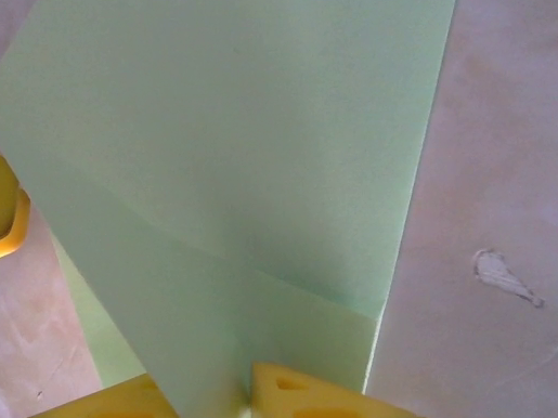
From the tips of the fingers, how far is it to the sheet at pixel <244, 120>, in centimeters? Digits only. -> 6.1
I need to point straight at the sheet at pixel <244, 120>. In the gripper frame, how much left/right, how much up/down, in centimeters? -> 0.5 right and 4.9 up
